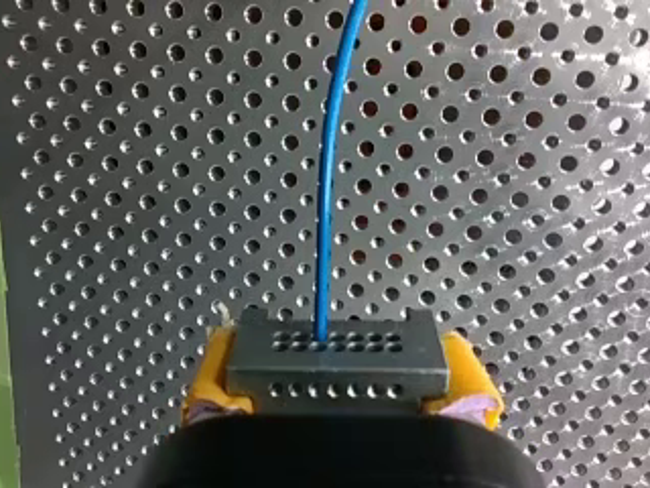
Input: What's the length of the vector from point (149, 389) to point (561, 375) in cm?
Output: 24.9
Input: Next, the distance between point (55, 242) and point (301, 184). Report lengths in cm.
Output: 15.2
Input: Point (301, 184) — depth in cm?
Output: 32.7
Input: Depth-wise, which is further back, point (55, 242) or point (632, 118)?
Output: point (55, 242)
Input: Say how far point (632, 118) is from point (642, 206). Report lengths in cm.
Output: 4.4
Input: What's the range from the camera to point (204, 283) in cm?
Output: 35.6
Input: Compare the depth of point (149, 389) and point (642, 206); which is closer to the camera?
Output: point (642, 206)
